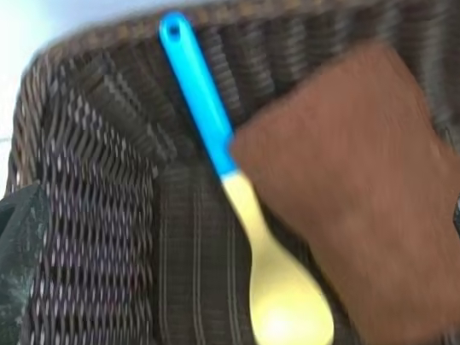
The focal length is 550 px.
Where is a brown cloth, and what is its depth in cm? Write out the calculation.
Position in the image: (358, 174)
Opposite edges: (315, 258), (458, 155)
Size in pixels = sqrt((458 - 315)**2 + (258 - 155)**2) = 176 px
Physical size ~ 7.9 cm
Depth = focal length * physical size / size in pixels = 550 * 7.9 / 176 = 24.7 cm
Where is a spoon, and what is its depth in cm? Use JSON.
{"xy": [289, 306], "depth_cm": 28.2}
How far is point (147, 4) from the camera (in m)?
0.274
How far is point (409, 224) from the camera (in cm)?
23.5
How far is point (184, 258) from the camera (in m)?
0.330
